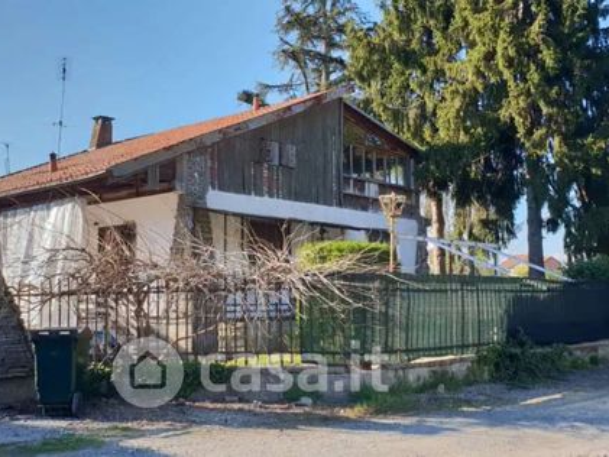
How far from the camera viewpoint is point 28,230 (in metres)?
15.5

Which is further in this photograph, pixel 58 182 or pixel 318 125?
pixel 318 125

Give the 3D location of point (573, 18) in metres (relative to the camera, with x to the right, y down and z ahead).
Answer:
(7.64, -6.00, 21.28)

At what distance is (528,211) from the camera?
23.1 m

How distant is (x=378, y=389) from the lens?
10.3 metres

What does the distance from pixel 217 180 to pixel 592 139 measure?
37.1 ft

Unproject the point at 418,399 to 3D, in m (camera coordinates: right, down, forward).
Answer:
(1.61, 2.43, 10.43)

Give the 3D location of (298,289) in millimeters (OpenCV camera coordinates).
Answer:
(-85, 857, 10123)

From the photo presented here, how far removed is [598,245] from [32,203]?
16.2 m

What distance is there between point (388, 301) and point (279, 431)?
10.7 ft

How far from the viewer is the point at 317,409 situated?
31.4 ft

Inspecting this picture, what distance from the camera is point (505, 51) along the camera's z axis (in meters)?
21.5

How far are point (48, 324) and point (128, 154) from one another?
5.96 metres

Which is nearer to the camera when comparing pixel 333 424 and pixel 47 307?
pixel 333 424

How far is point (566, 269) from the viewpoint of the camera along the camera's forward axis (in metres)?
17.7

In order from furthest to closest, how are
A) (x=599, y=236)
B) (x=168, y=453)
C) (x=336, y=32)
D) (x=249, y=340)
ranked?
1. (x=336, y=32)
2. (x=599, y=236)
3. (x=249, y=340)
4. (x=168, y=453)

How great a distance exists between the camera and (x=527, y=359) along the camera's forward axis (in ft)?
42.9

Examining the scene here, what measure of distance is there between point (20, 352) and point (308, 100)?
405 inches

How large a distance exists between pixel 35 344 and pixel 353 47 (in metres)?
18.8

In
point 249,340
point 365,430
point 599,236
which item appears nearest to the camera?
point 365,430

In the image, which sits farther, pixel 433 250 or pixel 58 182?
pixel 433 250

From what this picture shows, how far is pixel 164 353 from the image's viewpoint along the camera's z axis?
9.88 metres

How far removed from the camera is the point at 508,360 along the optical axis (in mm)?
12851
